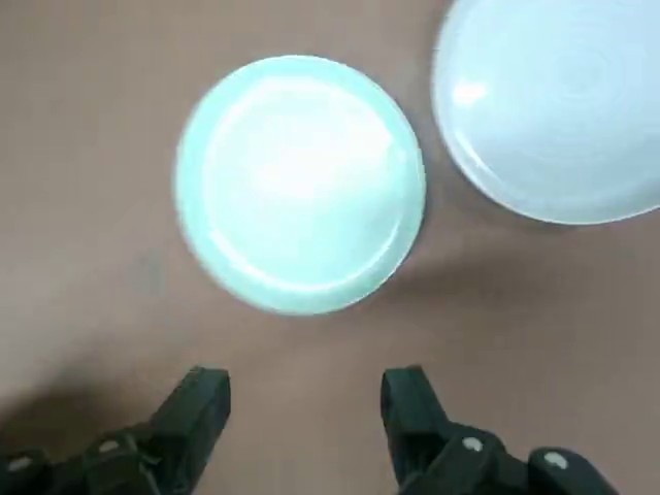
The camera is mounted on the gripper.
Please tell me the depth of the round mint-green plate at (299, 186) as seen from the camera.
a: 15.1 cm b: 30.2 cm c: 21.3 cm d: 10.6 cm
b

Work out whether the point at (515, 50) or the point at (25, 41) is the more distant one.
a: the point at (515, 50) b: the point at (25, 41)
b

Out of the point at (46, 443) and the point at (83, 19), which one is the farther away?
a: the point at (83, 19) b: the point at (46, 443)
b

Give the 3D distance separating the point at (460, 416) and the round mint-green plate at (299, 186).
a: 22.1 cm b: 14.6 cm
a

distance camera the point at (108, 430)
a: 19.2 cm b: 166.1 cm c: 39.5 cm d: 81.0 cm
c

How far away from the viewer does the point at (336, 204) sit?
a: 47.0 cm b: 29.9 cm c: 73.8 cm
b

Please determine how far apart the point at (83, 19) and the point at (25, 41) are.
a: 5.8 cm b: 3.2 cm
a

